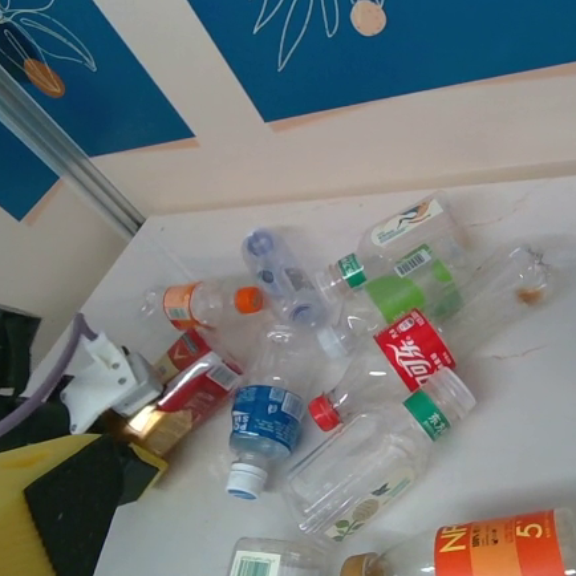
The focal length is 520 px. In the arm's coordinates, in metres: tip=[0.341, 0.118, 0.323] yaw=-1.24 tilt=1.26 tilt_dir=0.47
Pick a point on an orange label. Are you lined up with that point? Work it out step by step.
Orange label: pixel (510, 555)
Where the gripper would land, going straight down: below the picture
Offset right in the picture ~ -0.018 m
Offset up in the picture ~ 0.050 m
Picture right, in the arm's axes = (cos(yaw), sin(yaw)) = (cos(-1.24), sin(-1.24)) = (0.325, -0.946)
Picture up, in the arm's axes = (-sin(yaw), cos(yaw)) = (0.946, 0.325)
Move = offset right * picture right + offset up * picture up = -0.018 * (0.325, -0.946) + 0.050 * (0.946, 0.325) = (0.041, 0.033) m
Target = tip + move = (0.341, 0.118) + (0.041, 0.033) = (0.382, 0.151) m
Distance to move = sqrt(0.041**2 + 0.033**2) = 0.053 m
Lined up (within 0.02 m)? 0.053 >= 0.02, so no
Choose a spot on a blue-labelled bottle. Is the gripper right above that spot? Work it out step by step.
Blue-labelled bottle: pixel (268, 412)
Where the gripper would land, going straight down: below the picture
Offset right in the picture ~ -0.203 m
Offset up in the picture ~ 0.183 m
Picture right, in the arm's axes = (cos(yaw), sin(yaw)) = (cos(-1.24), sin(-1.24)) = (0.325, -0.946)
Picture up, in the arm's axes = (-sin(yaw), cos(yaw)) = (0.946, 0.325)
Move = offset right * picture right + offset up * picture up = -0.203 * (0.325, -0.946) + 0.183 * (0.946, 0.325) = (0.107, 0.252) m
Target = tip + move = (0.341, 0.118) + (0.107, 0.252) = (0.448, 0.370) m
Distance to move = sqrt(0.107**2 + 0.252**2) = 0.274 m
Lined up (within 0.02 m)? 0.274 >= 0.02, so no
